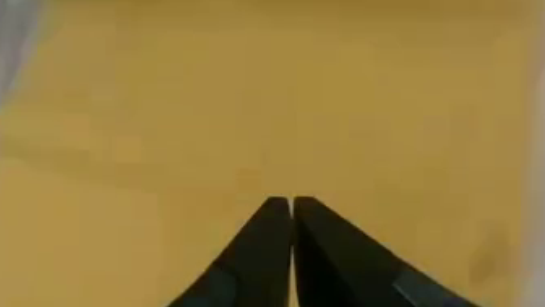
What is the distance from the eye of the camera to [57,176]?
231mm

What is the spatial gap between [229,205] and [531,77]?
124 millimetres

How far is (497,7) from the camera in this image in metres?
0.213

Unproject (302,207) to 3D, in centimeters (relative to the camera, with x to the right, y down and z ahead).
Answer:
(0.5, 1.0, 10.0)

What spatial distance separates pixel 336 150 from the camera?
0.206 meters

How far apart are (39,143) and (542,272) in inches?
8.28

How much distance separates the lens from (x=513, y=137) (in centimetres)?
19.5

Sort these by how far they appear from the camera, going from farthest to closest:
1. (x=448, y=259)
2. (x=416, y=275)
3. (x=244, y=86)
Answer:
(x=244, y=86) → (x=448, y=259) → (x=416, y=275)

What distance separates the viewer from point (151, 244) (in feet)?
0.691

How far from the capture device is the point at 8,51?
0.857 ft

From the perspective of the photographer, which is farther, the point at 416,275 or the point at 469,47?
the point at 469,47

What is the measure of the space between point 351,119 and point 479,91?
4.9cm

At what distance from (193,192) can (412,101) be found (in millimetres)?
94

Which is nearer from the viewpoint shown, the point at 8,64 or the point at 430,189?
the point at 430,189

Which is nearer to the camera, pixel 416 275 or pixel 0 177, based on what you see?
pixel 416 275

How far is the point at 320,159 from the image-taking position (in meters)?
0.207

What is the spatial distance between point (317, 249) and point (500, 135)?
0.449ft

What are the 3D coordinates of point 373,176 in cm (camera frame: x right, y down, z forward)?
(3.7, 0.8, 20.0)

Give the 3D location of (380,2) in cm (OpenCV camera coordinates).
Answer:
(4.6, -6.5, 22.4)

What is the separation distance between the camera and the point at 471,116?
0.659ft

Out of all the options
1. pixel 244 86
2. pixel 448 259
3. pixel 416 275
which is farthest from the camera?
pixel 244 86

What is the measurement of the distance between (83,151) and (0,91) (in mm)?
64

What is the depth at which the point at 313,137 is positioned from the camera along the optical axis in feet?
0.690
